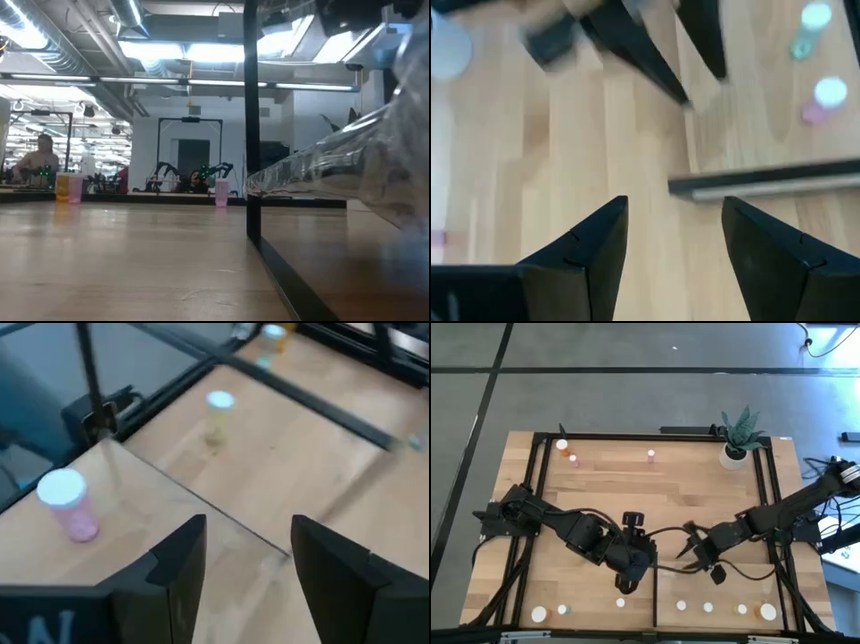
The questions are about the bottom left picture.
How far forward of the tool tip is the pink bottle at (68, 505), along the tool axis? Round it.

approximately 6 cm

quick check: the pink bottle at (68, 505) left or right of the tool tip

left

